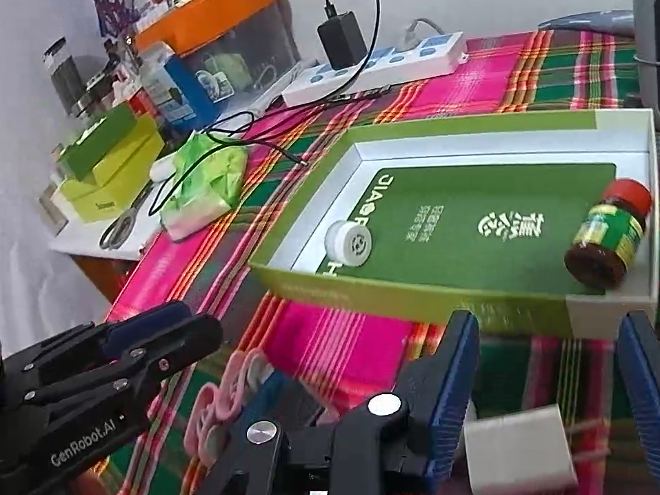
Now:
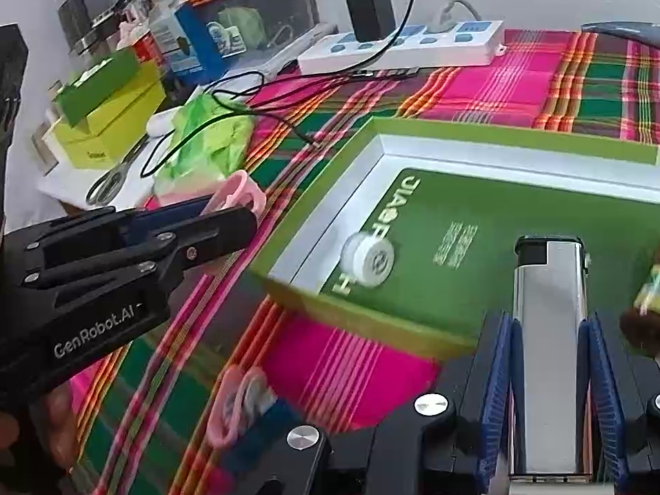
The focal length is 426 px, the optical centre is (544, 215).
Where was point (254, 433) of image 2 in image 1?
[254, 403]
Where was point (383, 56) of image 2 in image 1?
[357, 79]
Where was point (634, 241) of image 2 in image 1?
[583, 196]
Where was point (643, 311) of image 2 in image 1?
[582, 246]
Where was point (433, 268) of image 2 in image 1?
[407, 244]
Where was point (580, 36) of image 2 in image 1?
[536, 34]
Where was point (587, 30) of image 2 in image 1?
[543, 28]
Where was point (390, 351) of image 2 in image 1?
[372, 319]
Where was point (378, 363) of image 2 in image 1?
[361, 332]
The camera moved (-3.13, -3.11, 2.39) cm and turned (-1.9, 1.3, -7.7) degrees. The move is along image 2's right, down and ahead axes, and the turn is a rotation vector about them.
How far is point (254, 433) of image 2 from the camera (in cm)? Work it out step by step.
In image 1: (254, 403)
Lens distortion: too large to triangulate
Estimated depth ≈ 14.3 cm
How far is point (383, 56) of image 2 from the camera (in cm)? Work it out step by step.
In image 1: (357, 79)
Lens distortion: too large to triangulate
Estimated depth ≈ 41.9 cm
